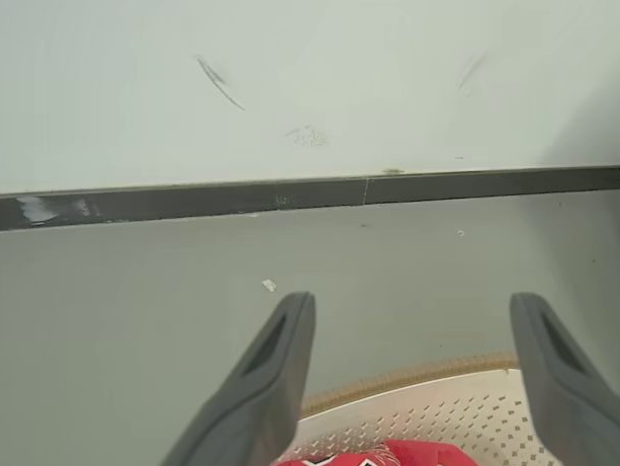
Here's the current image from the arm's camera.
Question: Work out how much farther pixel x=516, y=152 lies from the camera than pixel x=427, y=413 does. Round it.
Answer: 25 centimetres

Question: Check which of pixel x=130, y=457 and pixel x=7, y=124 is farther from the camera.
Answer: Pixel x=7, y=124

Question: Estimate the distance from the camera to pixel x=174, y=210. Round it.
Answer: 60 centimetres

Question: What is the depth value of pixel x=200, y=28? Round it.
Answer: 45 centimetres

